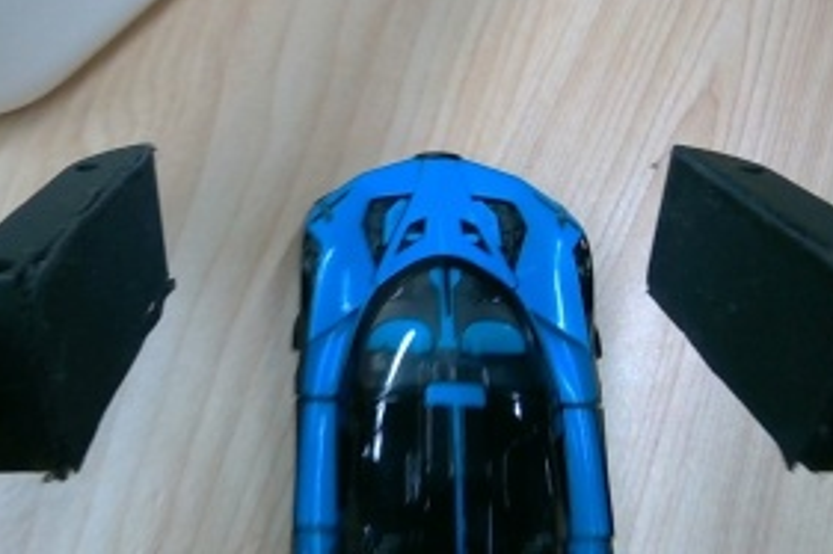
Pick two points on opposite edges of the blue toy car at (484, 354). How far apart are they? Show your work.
Actual size ≈ 6.4 cm
Edge pixels: (300, 354), (597, 354)
Size in pixels = 597 - 300 = 297 px
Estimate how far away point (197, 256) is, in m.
0.172
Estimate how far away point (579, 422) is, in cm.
13.0
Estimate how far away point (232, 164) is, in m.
0.183
